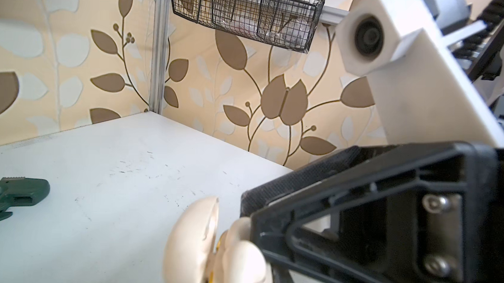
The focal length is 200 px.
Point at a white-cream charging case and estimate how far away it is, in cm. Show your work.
Position in the image: (236, 270)
Opposite edges: (163, 264), (269, 264)
Span in pixels = 269 - 163 = 106 px
Actual span ≈ 3.6 cm
Depth = focal length × actual span / span in pixels = 200 × 3.6 / 106 = 6.8 cm
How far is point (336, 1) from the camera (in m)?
0.524
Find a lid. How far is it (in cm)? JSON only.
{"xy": [188, 249], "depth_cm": 6.7}
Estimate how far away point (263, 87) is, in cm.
65.7
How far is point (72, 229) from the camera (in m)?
0.286
